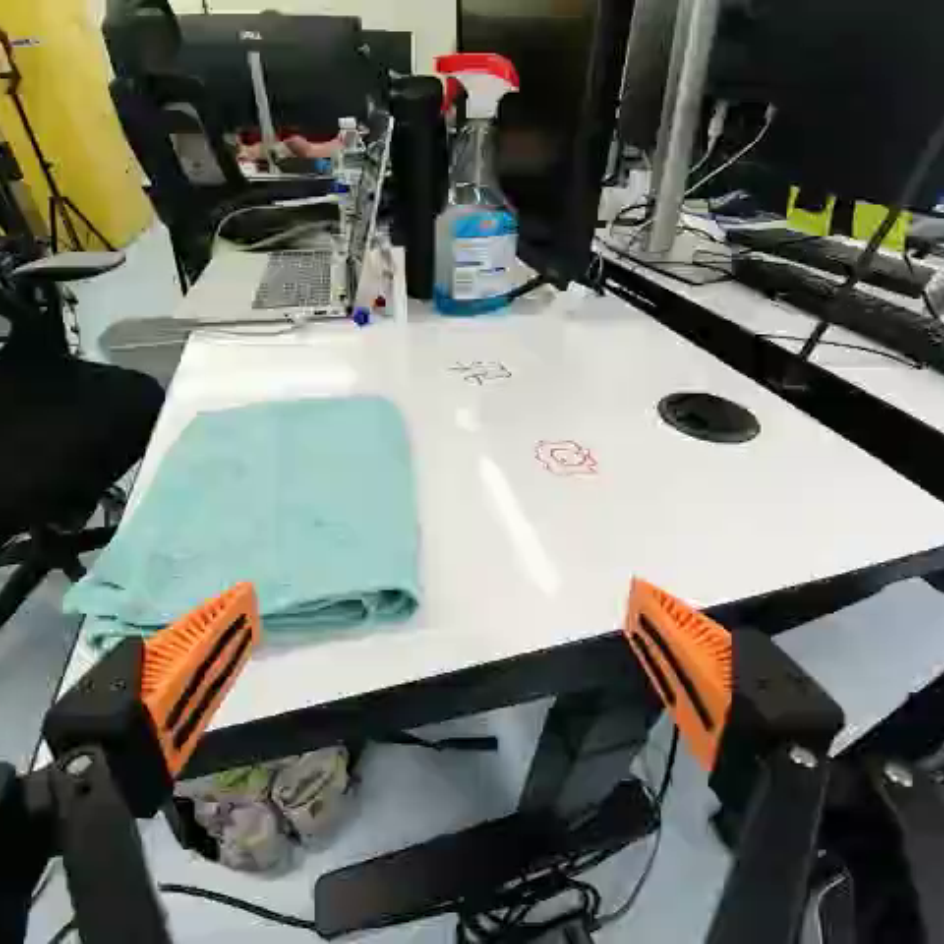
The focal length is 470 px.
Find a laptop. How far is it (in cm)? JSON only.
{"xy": [288, 284], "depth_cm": 69.8}
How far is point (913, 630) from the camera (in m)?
1.10
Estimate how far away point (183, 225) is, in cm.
120.7
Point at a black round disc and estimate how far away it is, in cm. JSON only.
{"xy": [707, 417], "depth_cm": 44.2}
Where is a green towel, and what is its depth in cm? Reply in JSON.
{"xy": [288, 496], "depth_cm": 32.9}
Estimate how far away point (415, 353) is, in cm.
55.1
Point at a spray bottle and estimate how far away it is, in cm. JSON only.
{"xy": [474, 231], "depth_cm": 57.8}
